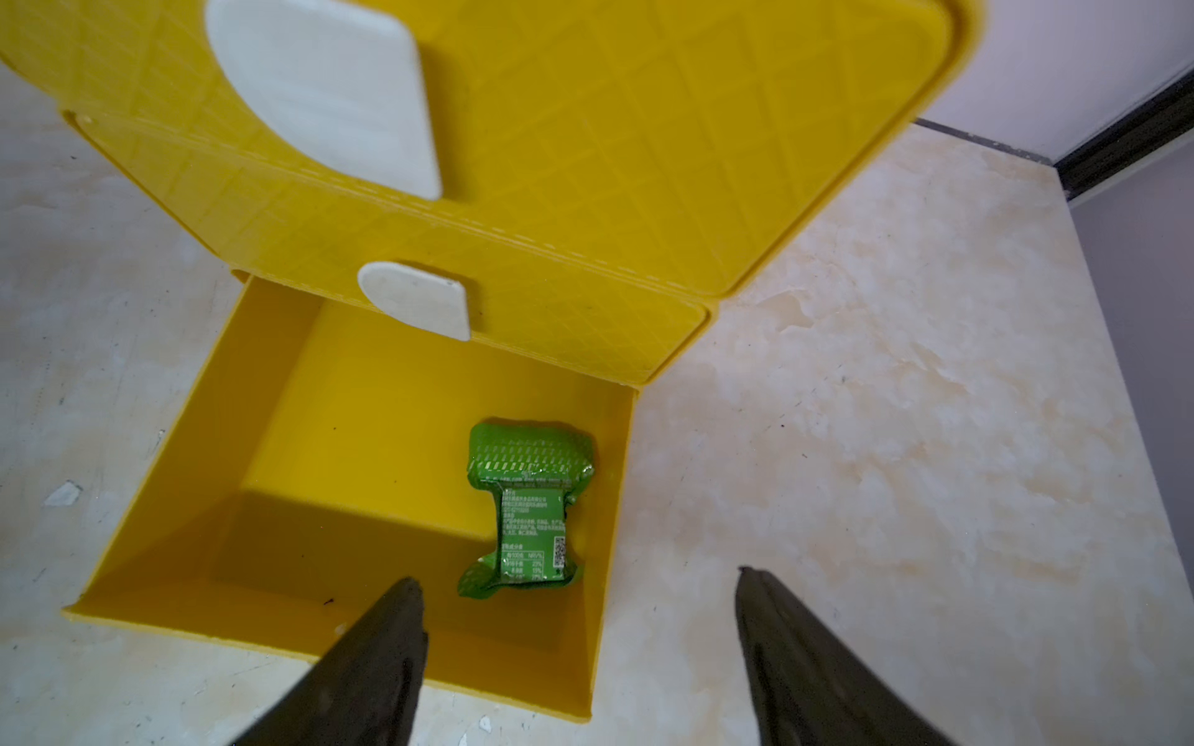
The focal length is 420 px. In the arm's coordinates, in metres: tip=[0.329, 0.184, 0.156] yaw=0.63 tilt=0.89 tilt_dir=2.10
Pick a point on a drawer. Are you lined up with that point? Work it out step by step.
Drawer: pixel (304, 495)
Going straight down, the gripper lands at: (552, 576)
Gap right in the picture ≈ -0.131 m
Gap up in the picture ≈ 0.035 m
Picture right, in the arm's axes = (cos(yaw), sin(yaw)) = (cos(0.63), sin(0.63)) = (0.808, 0.589)
Picture up, in the arm's axes = (-sin(yaw), cos(yaw)) = (-0.589, 0.808)
Move = gap right × picture right + gap up × picture up = -0.131 × (0.808, 0.589) + 0.035 × (-0.589, 0.808) = (-0.126, -0.049) m
Goal = tip + move = (0.329, 0.184) + (-0.126, -0.049) = (0.203, 0.135) m
Length of the move = √((-0.126)² + (-0.049)²) = 0.135 m
Lined up (within 0.02 m)? 0.135 ≥ 0.02, so no
